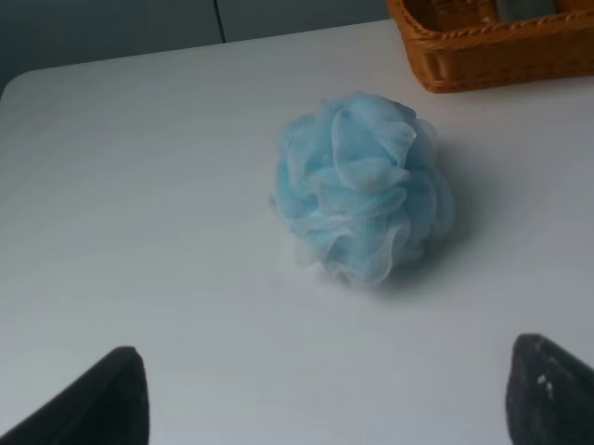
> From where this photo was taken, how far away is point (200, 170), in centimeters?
55.5 cm
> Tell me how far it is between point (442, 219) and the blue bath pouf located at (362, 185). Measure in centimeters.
8.7 cm
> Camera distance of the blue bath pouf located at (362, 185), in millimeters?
391 mm
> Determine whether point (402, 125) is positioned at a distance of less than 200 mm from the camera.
No
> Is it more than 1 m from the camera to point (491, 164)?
No
